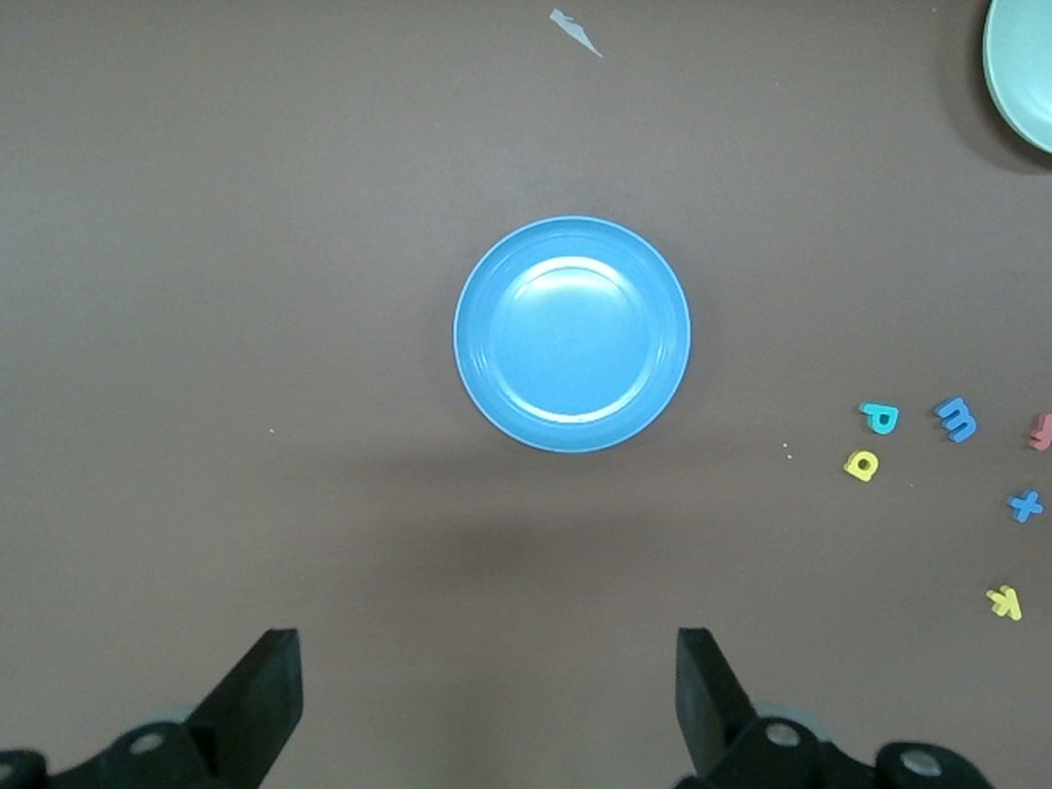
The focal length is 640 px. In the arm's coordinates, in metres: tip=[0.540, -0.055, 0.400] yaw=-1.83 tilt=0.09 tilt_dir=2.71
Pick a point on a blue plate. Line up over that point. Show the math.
Blue plate: pixel (571, 327)
Where the gripper would land: (525, 393)
Error right in the image ~ 0.040 m
Error up in the image ~ 0.056 m
Image right, in the arm's axes = (cos(yaw), sin(yaw)) = (cos(-1.83), sin(-1.83)) = (-0.256, -0.967)
Image up, in the arm's axes = (-sin(yaw), cos(yaw)) = (0.967, -0.256)
Move = error right * image right + error up * image up = 0.040 * (-0.256, -0.967) + 0.056 * (0.967, -0.256) = (0.044, -0.053) m
New position = tip + move = (0.540, -0.055) + (0.044, -0.053) = (0.584, -0.108) m
Distance to move = sqrt(0.044**2 + (-0.053)**2) = 0.069 m
Lined up to begin with (within 0.02 m)? 0.069 >= 0.02, so no
